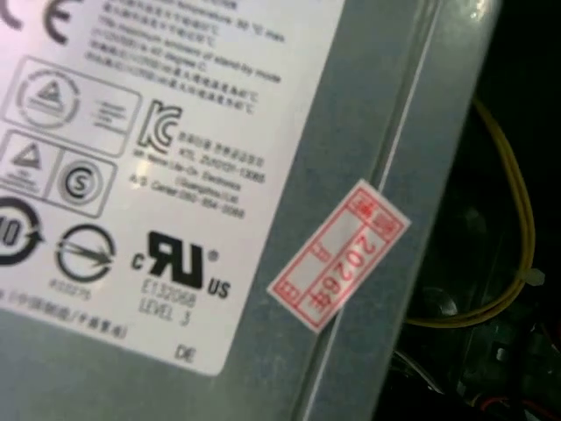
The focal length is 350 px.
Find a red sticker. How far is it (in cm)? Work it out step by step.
Position in the image: (349, 245)
Opposite edges: (292, 312), (386, 201)
Span in pixels = √((386 - 292)² + (312 - 201)²) = 145 px
Physical span ≈ 1.5 cm
Distance = focal length · physical span / span in pixels = 350 · 1.5 / 145 = 3.6 cm
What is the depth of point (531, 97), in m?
0.105
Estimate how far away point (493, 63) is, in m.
0.096
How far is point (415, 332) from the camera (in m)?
0.185
